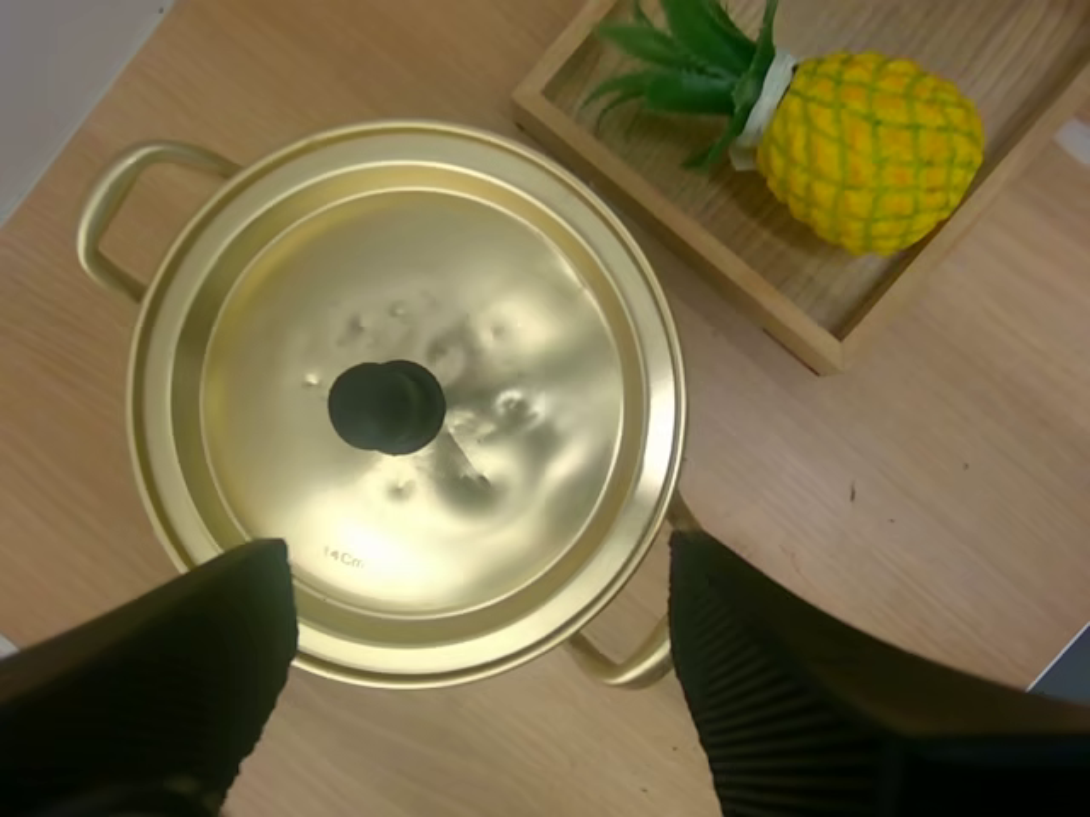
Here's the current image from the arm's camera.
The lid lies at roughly 20 centimetres from the camera.
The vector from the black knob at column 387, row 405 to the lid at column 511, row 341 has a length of 4 centimetres.
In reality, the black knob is 3 centimetres wide.
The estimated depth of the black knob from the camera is 17 centimetres.
